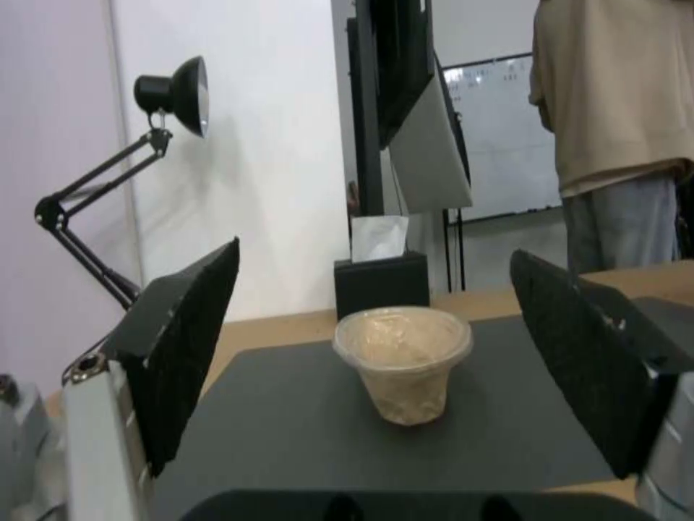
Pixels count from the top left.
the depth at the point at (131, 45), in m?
Estimated at 0.855 m.
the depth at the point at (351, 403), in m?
Estimated at 0.430 m.
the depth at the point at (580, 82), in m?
Estimated at 1.123 m.
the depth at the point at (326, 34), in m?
Estimated at 0.852 m.
